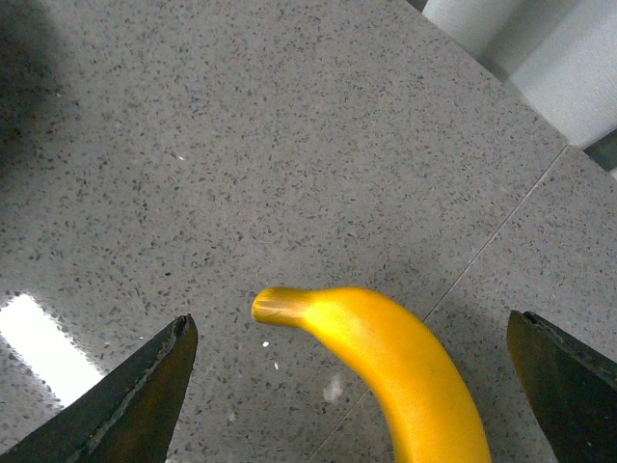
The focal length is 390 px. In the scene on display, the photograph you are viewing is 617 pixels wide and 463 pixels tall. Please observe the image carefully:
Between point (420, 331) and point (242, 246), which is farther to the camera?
point (242, 246)

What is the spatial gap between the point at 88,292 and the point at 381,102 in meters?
0.199

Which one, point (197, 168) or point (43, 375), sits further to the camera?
point (197, 168)

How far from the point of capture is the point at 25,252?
0.603 ft

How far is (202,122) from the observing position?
0.724 ft

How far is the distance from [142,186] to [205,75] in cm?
8.1

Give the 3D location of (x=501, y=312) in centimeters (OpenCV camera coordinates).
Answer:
(10.7, 4.2, 21.1)

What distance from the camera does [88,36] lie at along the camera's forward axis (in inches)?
8.98

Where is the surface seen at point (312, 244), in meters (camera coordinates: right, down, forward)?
(0.002, 0.004, 0.206)

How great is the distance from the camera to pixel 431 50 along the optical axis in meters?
0.266

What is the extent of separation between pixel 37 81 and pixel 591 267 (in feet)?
1.120

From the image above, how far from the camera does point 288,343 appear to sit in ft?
0.616

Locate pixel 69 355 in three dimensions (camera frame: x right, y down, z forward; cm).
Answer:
(-10.9, 5.4, 17.3)

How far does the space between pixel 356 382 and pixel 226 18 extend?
0.234 metres

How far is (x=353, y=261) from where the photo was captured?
20.6cm

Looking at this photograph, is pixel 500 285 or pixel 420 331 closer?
pixel 420 331

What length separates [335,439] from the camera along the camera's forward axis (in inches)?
6.97

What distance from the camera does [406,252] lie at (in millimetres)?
213

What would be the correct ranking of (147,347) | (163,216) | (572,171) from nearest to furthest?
(147,347), (163,216), (572,171)

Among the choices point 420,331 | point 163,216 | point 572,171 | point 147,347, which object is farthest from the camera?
point 572,171

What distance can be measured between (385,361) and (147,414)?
0.106 meters

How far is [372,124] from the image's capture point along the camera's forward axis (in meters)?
0.238

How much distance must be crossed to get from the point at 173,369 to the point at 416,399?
106 mm
